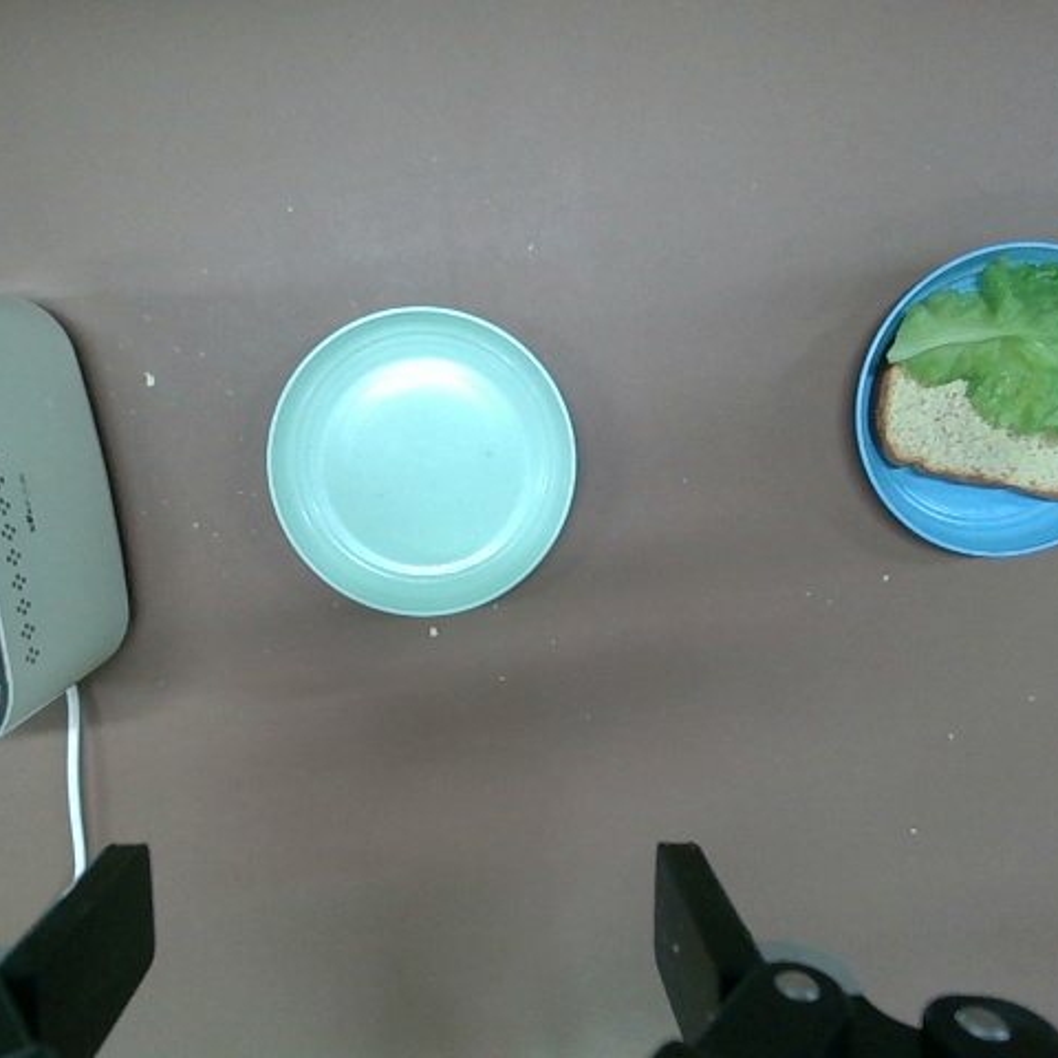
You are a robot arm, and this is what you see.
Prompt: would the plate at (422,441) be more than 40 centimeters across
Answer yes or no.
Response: No

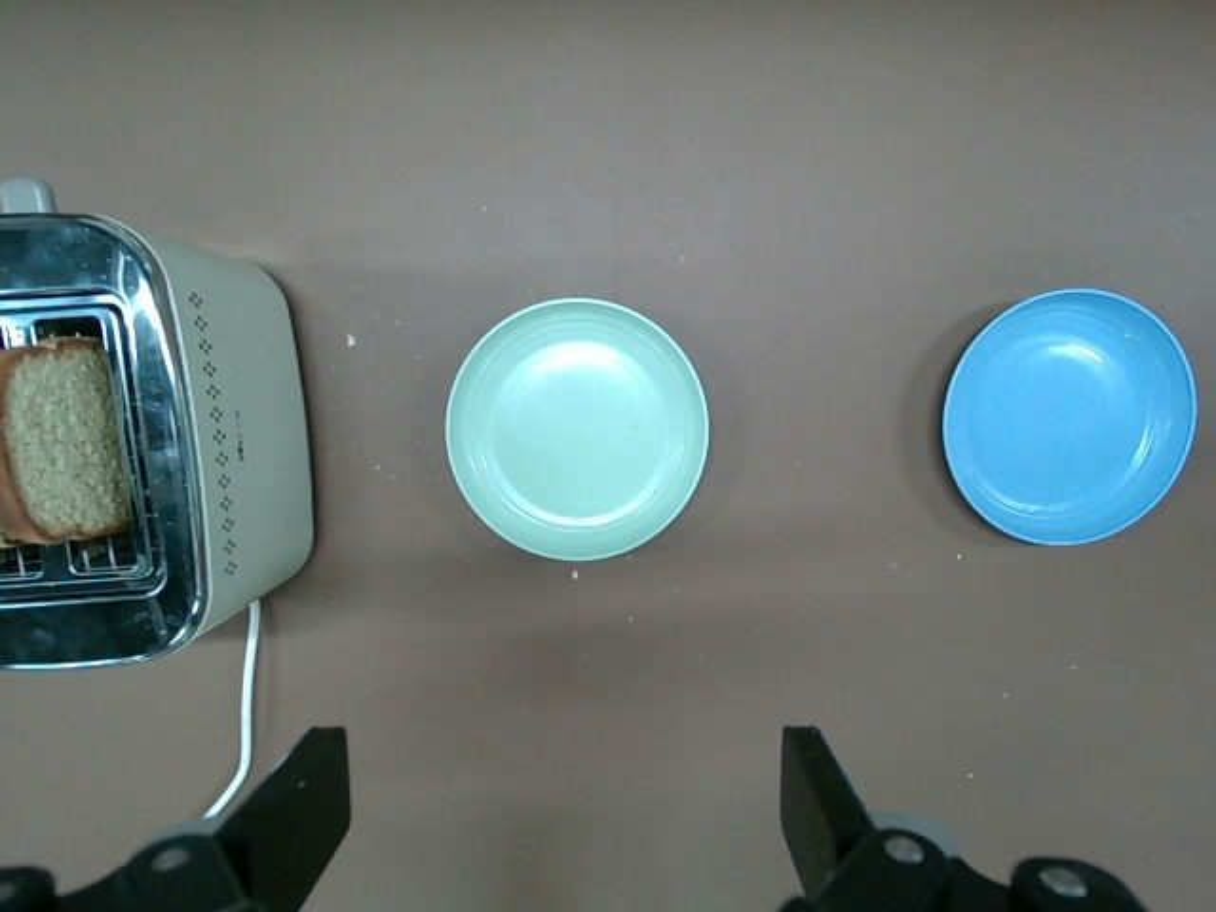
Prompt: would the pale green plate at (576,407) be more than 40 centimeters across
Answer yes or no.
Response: No

